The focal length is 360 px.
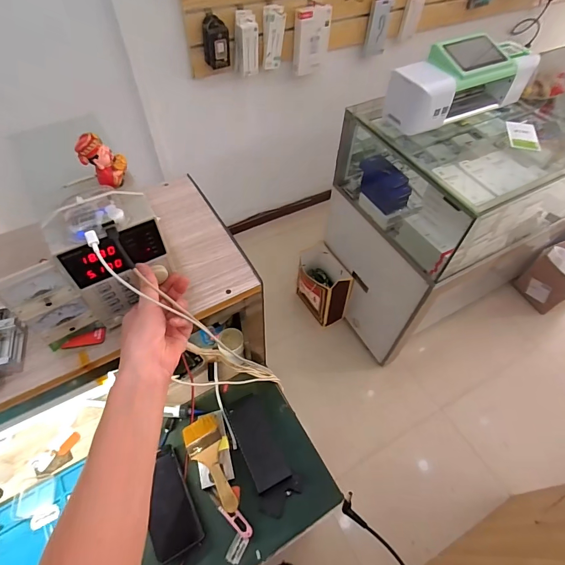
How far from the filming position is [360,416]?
1562 millimetres

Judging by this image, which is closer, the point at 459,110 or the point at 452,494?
the point at 459,110

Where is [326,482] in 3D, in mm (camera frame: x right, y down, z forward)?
(78, 357, 644)

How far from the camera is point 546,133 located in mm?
1496

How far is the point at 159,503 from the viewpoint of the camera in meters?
0.620

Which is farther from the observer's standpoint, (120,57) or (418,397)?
(418,397)

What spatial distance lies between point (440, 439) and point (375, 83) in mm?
1575

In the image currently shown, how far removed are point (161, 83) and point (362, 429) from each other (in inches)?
61.82

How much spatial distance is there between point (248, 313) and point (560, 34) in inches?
99.94

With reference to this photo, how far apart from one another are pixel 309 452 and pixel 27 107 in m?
1.350

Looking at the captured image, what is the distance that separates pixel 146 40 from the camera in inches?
46.15

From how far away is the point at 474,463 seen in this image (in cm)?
135.6

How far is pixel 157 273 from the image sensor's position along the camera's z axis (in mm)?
447

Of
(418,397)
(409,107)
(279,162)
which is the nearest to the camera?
(409,107)

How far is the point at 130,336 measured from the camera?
0.389 metres

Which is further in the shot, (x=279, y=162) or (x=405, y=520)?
(x=279, y=162)

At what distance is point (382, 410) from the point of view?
59.38 inches

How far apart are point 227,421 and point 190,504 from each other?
146mm

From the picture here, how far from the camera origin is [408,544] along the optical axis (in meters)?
1.184

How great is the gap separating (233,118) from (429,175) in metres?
0.923

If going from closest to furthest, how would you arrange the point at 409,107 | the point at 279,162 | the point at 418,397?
the point at 409,107, the point at 418,397, the point at 279,162

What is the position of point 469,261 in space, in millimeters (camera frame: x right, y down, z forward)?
(549, -61, 1056)

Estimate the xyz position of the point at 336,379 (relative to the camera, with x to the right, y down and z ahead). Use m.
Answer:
(0.251, 0.448, 1.668)
